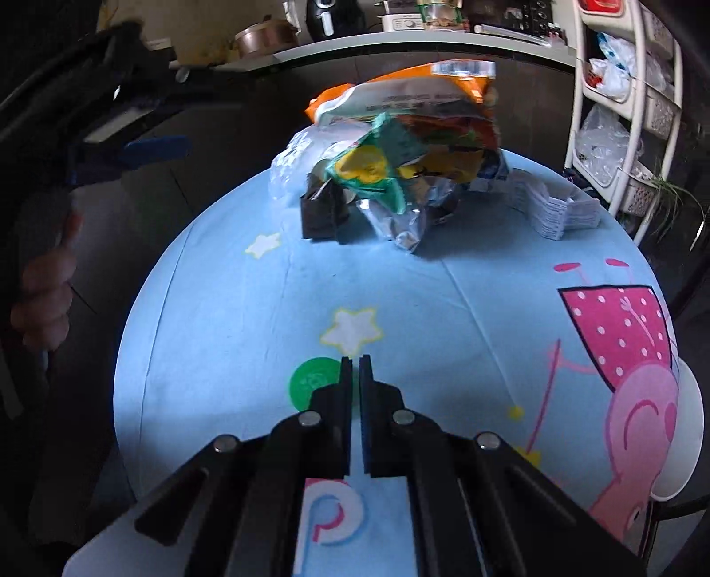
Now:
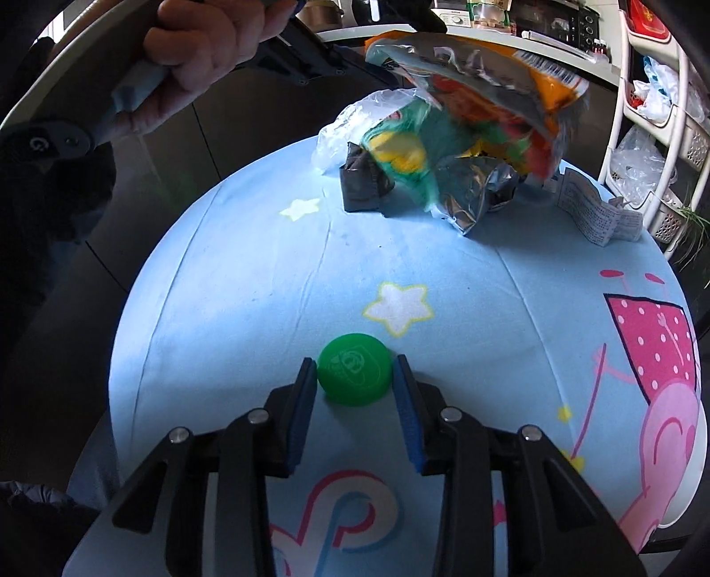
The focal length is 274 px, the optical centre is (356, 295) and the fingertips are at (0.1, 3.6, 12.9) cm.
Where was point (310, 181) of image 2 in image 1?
[271, 215]
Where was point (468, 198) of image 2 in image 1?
[410, 219]
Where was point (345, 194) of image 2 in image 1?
[303, 224]
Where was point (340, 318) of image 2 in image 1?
[302, 346]
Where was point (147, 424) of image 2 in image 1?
[150, 452]
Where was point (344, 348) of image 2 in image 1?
[310, 371]
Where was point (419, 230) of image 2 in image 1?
[369, 254]
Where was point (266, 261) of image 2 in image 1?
[235, 300]
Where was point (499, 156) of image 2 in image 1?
[441, 170]
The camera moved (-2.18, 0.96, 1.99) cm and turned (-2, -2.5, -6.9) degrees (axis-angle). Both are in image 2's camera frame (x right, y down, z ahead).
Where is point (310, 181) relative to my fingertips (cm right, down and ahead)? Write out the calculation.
Same point in image 1: (271, 215)
Lens distortion: too large to triangulate
Estimated depth ≈ 26.6 cm
Right of the camera ≈ -4.7 cm
Down from the camera ≈ -11.9 cm
Offset = (right, down, depth) − fingertips = (-4.7, -11.9, 26.6) − (0.1, 3.6, 12.9) = (-4.8, -15.5, 13.7) cm
Between the fingers? no
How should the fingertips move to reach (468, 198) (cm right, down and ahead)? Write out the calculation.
Same point in image 1: (410, 219)
Lens distortion: too large to triangulate
Estimated depth ≈ 16.3 cm
Right of the camera ≈ 7.4 cm
Down from the camera ≈ -6.4 cm
Offset = (right, down, depth) − fingertips = (7.4, -6.4, 16.3) − (0.1, 3.6, 12.9) = (7.3, -10.0, 3.4) cm
Between the fingers? no
